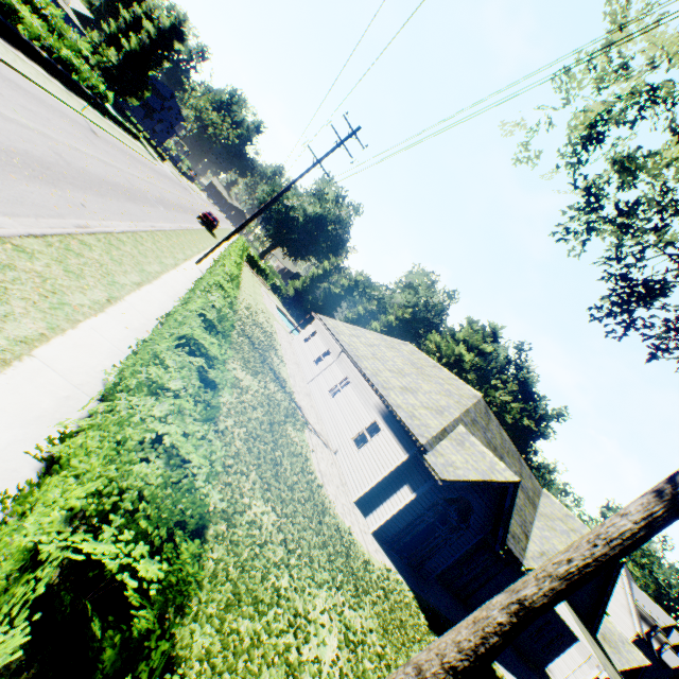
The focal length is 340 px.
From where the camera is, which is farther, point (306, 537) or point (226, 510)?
point (306, 537)

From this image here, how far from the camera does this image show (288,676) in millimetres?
4789

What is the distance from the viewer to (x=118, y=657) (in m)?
2.21

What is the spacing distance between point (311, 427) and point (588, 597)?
19685mm

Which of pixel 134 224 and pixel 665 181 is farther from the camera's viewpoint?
pixel 134 224

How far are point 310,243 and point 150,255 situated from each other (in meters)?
61.9

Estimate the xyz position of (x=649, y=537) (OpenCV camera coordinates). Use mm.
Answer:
(5009, 3194, 5480)

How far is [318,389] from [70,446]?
18.7m

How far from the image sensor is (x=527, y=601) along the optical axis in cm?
566

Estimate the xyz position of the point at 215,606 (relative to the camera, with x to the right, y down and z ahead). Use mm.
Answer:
(-1684, 3635, 4625)

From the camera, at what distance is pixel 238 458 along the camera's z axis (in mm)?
7902

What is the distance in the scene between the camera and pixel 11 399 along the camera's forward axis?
4109 mm

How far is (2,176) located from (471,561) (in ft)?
72.9

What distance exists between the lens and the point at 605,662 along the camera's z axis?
15250 millimetres

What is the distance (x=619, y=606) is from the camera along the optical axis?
36.2m

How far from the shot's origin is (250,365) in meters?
14.0

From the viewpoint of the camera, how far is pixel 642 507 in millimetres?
5617

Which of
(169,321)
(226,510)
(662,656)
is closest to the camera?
(226,510)

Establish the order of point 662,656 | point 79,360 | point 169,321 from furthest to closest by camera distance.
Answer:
point 662,656 > point 169,321 > point 79,360

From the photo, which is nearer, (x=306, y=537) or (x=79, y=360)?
(x=79, y=360)

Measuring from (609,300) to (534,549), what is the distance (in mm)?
15210

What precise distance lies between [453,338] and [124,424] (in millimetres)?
58879

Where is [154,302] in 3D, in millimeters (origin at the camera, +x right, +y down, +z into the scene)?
(-5453, -1078, 10000)
